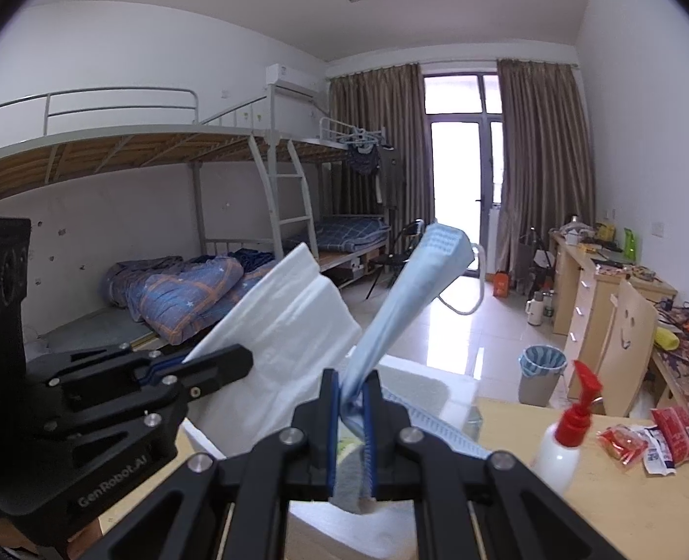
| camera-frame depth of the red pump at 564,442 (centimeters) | 14.9 |
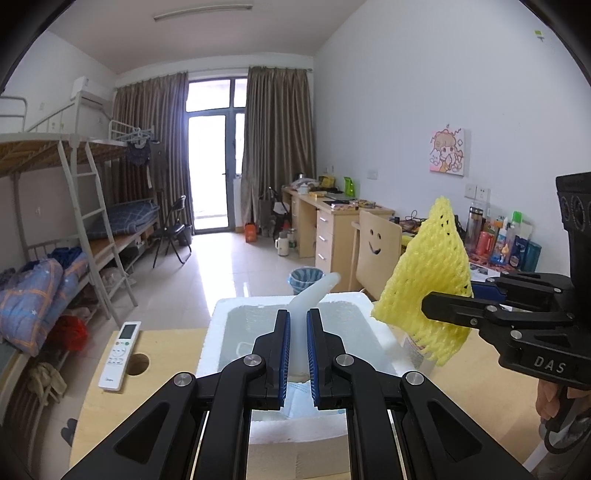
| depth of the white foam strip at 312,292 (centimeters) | 13.9 |
